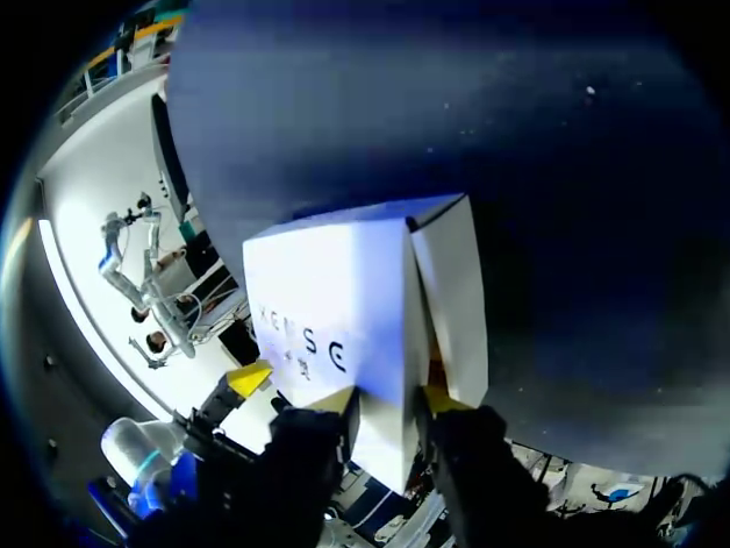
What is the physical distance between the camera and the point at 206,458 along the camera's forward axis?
0.395 ft

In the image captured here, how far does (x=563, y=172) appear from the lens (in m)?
0.059

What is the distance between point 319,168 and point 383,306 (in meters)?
0.105

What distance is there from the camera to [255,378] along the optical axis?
0.164m

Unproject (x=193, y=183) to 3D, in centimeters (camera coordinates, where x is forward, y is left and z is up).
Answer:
(45.3, 41.7, 22.7)

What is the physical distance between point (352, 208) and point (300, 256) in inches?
1.67

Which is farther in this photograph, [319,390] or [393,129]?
[319,390]

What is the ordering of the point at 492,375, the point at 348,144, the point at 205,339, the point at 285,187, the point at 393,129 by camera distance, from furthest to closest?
the point at 205,339
the point at 285,187
the point at 492,375
the point at 348,144
the point at 393,129

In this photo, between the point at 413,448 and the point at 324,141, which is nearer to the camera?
the point at 413,448

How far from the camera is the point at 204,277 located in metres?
2.319

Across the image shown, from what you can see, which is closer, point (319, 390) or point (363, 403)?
point (363, 403)

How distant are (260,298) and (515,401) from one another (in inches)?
8.57

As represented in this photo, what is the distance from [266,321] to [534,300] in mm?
189

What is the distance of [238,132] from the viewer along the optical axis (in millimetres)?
188

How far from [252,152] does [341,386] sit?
209mm

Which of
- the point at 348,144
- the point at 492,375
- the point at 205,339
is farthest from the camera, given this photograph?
the point at 205,339

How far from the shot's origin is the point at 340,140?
12.1 centimetres

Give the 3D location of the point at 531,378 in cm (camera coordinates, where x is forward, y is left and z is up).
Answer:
(11.5, -10.4, -6.4)

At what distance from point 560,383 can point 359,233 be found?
14.3 cm

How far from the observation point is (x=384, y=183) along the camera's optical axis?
4.71 inches

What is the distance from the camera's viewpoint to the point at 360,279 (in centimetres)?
9.6

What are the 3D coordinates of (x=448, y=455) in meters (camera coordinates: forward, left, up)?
(0.057, -0.025, -0.056)

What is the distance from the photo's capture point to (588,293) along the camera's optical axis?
0.070 m
